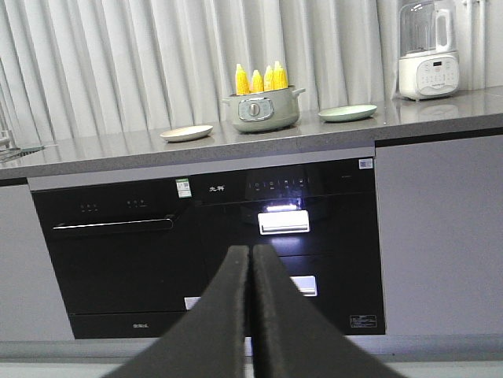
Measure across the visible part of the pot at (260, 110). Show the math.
Actual size ≈ 23.2 cm
Endpoints: (231, 115), (297, 105)
Size in pixels = √((297 − 231)² + (115 − 105)²) = 67 px
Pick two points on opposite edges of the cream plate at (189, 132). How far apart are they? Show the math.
Actual size ≈ 19.0 cm
Endpoints: (163, 137), (211, 129)
Size in pixels = √((211 − 163)² + (137 − 129)²) = 49 px
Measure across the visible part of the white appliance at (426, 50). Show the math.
Actual size ≈ 22.5 cm
Endpoints: (400, 50), (455, 50)
Size in pixels = 455 − 400 = 55 px
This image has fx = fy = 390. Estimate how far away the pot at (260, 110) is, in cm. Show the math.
Depth = focal length × actual size / size in pixels = 390 × 23.2 / 67 = 135.0 cm
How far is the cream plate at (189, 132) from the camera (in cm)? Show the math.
Depth = focal length × actual size / size in pixels = 390 × 19.0 / 49 = 151.2 cm
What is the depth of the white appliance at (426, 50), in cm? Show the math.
Depth = focal length × actual size / size in pixels = 390 × 22.5 / 55 = 159.5 cm
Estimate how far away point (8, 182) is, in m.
1.404
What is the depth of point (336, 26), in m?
1.647
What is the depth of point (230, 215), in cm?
127.9
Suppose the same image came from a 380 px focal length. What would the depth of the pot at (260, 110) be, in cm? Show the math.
Depth = focal length × actual size / size in pixels = 380 × 23.2 / 67 = 131.6 cm
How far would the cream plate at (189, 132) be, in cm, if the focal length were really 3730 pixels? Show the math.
Depth = focal length × actual size / size in pixels = 3730 × 19.0 / 49 = 1446.3 cm
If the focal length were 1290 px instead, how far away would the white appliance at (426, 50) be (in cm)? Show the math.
Depth = focal length × actual size / size in pixels = 1290 × 22.5 / 55 = 527.7 cm
